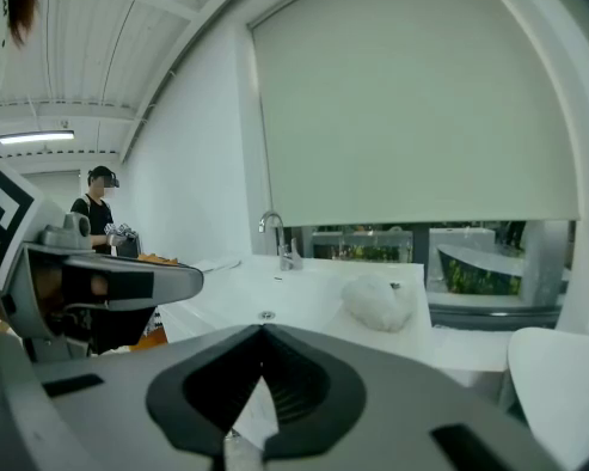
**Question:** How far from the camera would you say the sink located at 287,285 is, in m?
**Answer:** About 0.661 m.

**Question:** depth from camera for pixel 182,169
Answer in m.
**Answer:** About 1.264 m.

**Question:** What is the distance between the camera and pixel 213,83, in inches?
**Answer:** About 37.1 in.

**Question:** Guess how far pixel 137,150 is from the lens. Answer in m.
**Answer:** About 2.064 m.

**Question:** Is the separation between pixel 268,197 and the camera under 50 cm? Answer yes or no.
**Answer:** No.

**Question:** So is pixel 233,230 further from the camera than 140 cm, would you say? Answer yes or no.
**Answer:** No.

